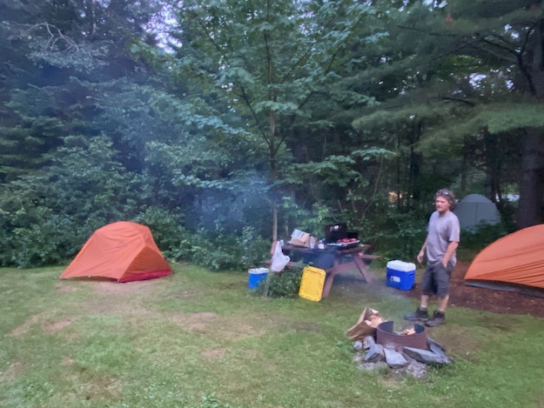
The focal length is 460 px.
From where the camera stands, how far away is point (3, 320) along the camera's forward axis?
19.7 feet

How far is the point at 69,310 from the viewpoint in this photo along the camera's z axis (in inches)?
254

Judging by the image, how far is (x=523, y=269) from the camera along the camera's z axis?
700cm

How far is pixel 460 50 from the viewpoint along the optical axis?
34.5ft

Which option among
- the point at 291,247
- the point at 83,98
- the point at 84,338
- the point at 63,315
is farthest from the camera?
the point at 83,98

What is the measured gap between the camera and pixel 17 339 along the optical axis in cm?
523

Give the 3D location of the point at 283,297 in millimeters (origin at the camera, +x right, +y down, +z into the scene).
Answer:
(173, 1504, 7076)

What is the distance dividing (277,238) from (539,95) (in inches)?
261

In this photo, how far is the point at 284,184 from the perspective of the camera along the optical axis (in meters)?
8.17

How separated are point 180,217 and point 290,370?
8472 millimetres

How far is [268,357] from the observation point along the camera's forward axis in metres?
4.64

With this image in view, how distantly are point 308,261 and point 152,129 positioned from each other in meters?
8.30

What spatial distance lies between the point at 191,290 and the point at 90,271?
7.23 feet

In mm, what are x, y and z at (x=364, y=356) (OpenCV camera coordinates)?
(935, 1570, 4513)

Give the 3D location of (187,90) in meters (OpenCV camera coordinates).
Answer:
(-1.94, -2.53, 10.76)

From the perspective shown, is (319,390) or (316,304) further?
(316,304)

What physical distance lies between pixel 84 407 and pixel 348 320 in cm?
341

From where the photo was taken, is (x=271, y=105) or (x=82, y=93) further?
(x=82, y=93)

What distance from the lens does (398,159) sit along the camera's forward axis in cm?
1465

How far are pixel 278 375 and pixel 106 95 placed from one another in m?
12.7

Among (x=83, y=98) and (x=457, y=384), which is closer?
(x=457, y=384)

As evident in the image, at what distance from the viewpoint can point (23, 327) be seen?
570 cm

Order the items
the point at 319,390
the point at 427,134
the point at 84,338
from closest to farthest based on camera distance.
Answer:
the point at 319,390 → the point at 84,338 → the point at 427,134
